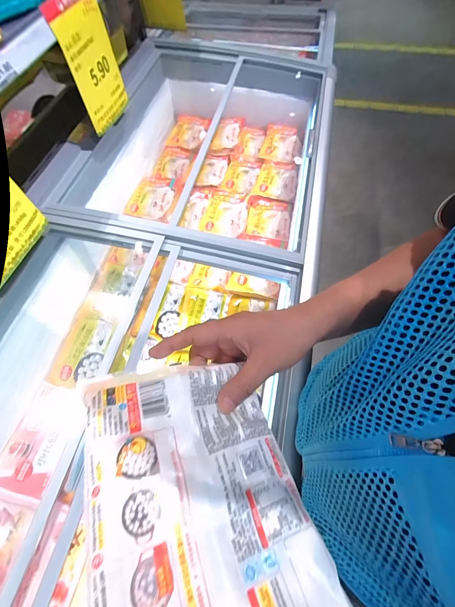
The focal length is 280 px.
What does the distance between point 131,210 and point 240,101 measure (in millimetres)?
748

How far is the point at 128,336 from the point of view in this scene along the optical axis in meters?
0.913

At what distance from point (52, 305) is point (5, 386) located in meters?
0.238

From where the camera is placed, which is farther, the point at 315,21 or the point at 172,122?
the point at 315,21

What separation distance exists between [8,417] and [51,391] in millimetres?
110

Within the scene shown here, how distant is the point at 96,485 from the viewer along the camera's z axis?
8.00 inches

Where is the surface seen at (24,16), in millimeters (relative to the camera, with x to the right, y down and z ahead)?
(-445, -628, 589)

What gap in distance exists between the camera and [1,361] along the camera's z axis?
75.2 centimetres

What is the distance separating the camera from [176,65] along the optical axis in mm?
1141

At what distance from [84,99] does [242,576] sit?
3.260 ft

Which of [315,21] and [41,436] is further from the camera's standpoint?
[315,21]

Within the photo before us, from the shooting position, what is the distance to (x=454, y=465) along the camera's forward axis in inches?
7.33

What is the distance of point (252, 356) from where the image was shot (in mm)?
273

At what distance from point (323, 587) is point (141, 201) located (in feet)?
3.791

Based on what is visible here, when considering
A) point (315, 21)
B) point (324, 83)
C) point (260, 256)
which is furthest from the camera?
point (315, 21)

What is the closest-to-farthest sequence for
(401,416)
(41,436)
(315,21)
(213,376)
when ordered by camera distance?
(401,416)
(213,376)
(41,436)
(315,21)

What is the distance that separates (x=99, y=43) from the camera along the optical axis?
73.1cm

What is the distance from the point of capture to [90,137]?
886mm

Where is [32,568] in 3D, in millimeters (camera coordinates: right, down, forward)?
(-447, 606, 677)

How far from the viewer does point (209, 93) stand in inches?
48.57

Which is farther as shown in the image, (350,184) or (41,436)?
(350,184)

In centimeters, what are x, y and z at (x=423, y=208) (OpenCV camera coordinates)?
(132.9, -64.6, 185.5)

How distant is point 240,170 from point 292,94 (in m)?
0.395
